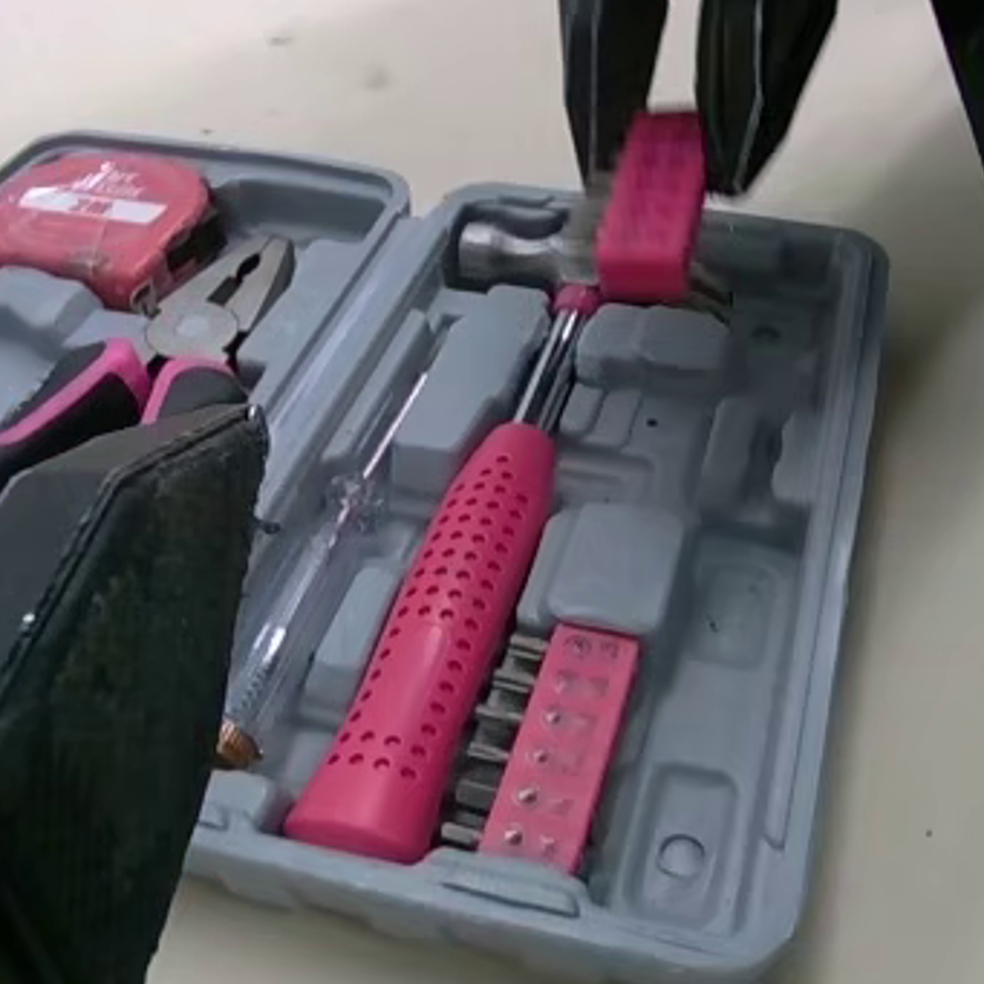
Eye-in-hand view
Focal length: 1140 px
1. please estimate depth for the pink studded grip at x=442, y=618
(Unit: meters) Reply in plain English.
It's about 0.206 m away.
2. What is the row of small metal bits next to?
The row of bits is next to the lower part of the hammer's handle.
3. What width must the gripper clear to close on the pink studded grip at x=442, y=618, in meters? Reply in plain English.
Maybe 0.022 m.
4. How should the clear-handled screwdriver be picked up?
Grip it by the handle, not the tip
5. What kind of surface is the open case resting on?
A plain, light-coloured surface
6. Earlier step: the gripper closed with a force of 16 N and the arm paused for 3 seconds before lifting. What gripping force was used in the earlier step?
The gripper closed with a force of 16 N.
